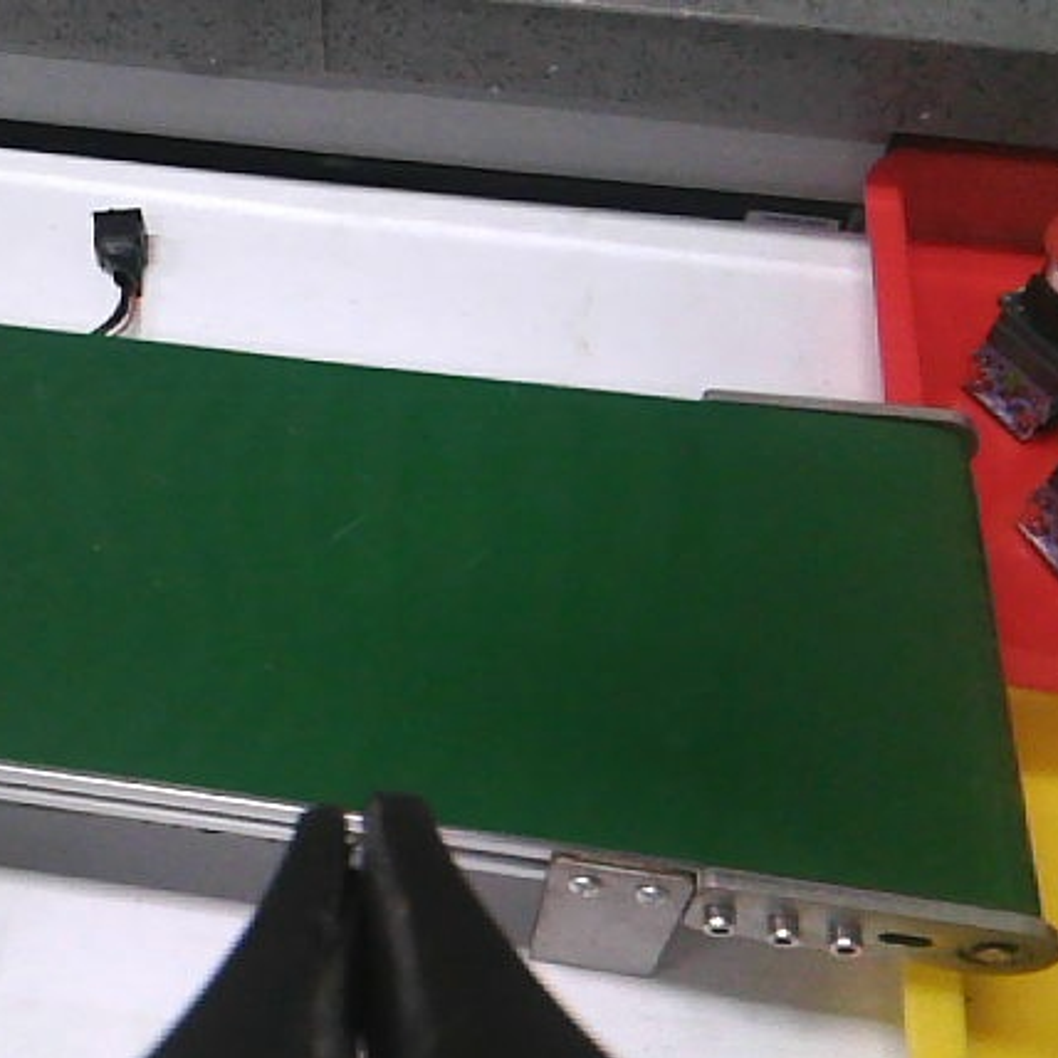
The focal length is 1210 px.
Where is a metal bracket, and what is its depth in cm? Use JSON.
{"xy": [606, 915], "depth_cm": 30.1}
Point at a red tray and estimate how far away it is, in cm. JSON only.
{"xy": [960, 221], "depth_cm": 49.1}
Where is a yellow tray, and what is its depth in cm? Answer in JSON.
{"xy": [1002, 1044], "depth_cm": 32.0}
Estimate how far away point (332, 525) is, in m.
0.34
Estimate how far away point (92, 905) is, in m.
0.35
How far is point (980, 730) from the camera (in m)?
0.30
